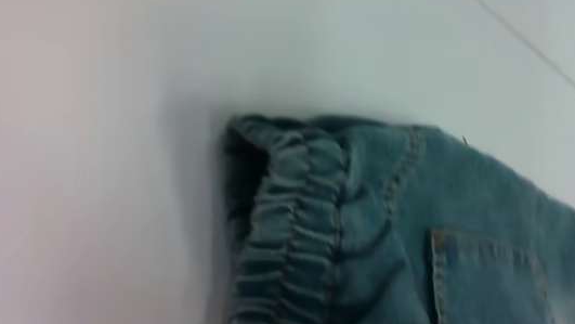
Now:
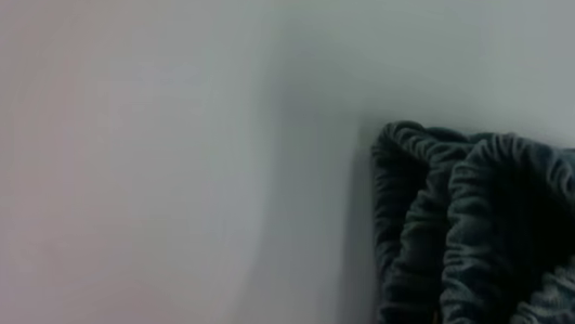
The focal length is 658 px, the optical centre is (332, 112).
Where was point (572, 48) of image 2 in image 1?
[396, 23]
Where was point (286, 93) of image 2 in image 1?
[140, 63]
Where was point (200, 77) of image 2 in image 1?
[60, 49]
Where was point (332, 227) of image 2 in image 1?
[184, 177]
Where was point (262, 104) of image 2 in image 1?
[118, 73]
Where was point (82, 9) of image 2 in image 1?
out of view
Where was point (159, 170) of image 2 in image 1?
[25, 131]
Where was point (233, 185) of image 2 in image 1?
[93, 143]
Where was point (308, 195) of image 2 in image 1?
[161, 151]
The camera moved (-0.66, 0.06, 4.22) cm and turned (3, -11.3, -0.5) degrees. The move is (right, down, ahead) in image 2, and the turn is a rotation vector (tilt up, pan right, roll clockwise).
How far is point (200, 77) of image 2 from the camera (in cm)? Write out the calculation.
Same point in image 1: (60, 49)
Lens distortion: small
Without the rotation = (60, 49) rotated by (-3, 11.3, 0.5) degrees = (203, 85)
Shift in y = 85 - 77 = 8 px, too small to triangulate
Depth ≈ 19.7 cm
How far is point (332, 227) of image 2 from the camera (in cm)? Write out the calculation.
Same point in image 1: (184, 177)
Lens distortion: small
Without the rotation = (184, 177) rotated by (-3, 11.3, 0.5) degrees = (315, 209)
Shift in y = 209 - 227 = -18 px
Pixels from centre = 209 - 112 = 97 px
Depth = (focal length · move down - pixels from centre · move ahead) / shift = (658 · 0.06 - 97 · 4.22) / (-18) = (39.48 - 409.34) / (-18) = -369.86 / (-18) = 20.5 cm
